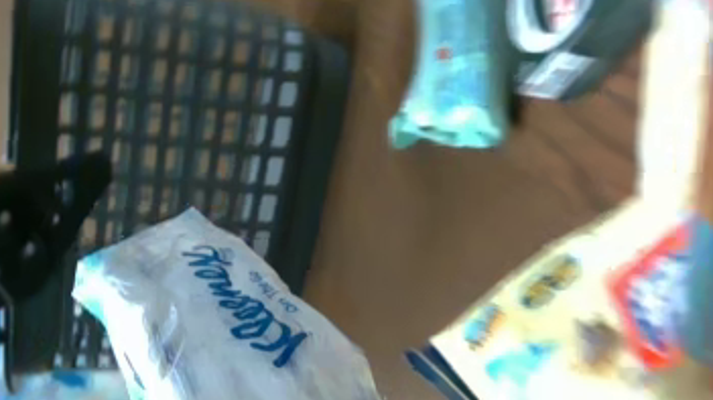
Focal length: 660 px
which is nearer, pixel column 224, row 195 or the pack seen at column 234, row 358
The pack seen at column 234, row 358 sits closer.

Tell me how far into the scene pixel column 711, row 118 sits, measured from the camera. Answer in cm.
Around 12.0 cm.

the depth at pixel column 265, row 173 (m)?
About 0.592 m from the camera.

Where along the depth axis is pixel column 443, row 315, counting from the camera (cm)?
It's 35.7 cm away.

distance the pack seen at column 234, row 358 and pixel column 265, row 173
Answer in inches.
I'd say 20.4 in.

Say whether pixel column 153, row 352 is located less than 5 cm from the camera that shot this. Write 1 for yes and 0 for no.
0

